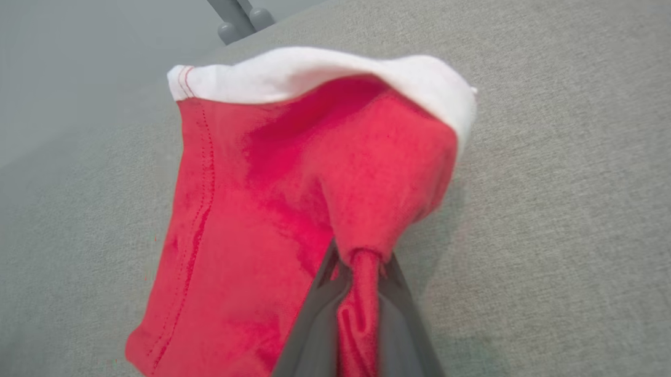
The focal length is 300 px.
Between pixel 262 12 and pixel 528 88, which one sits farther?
pixel 262 12

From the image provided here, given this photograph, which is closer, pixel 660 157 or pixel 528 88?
pixel 660 157

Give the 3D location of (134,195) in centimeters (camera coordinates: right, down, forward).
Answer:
(-16.3, 0.6, 25.4)

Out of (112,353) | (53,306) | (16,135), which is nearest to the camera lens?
(112,353)

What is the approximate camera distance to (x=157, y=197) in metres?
0.242

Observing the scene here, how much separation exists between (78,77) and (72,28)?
11.7 cm

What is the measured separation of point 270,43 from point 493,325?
0.291 m

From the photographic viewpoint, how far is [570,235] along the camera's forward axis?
13.0 centimetres

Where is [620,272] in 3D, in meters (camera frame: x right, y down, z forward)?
(0.122, 0.035, 0.117)

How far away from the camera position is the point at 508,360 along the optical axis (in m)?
0.120

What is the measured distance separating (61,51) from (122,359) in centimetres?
69.1

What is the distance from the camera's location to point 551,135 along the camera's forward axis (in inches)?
6.09

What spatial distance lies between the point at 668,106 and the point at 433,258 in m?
0.142

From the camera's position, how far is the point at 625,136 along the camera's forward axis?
0.463 ft

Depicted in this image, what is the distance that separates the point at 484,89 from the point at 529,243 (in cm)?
9.9

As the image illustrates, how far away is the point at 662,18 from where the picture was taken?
16.4 centimetres

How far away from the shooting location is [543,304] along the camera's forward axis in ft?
0.404

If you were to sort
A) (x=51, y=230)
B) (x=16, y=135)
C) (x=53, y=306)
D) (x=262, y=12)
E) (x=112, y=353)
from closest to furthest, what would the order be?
(x=112, y=353), (x=53, y=306), (x=51, y=230), (x=262, y=12), (x=16, y=135)

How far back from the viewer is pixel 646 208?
12.4 cm

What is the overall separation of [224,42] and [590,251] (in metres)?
0.684

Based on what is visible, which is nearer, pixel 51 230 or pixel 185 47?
pixel 51 230

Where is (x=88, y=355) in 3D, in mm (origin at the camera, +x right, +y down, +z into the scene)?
(-166, 112, 199)

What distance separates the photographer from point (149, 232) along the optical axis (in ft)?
0.742
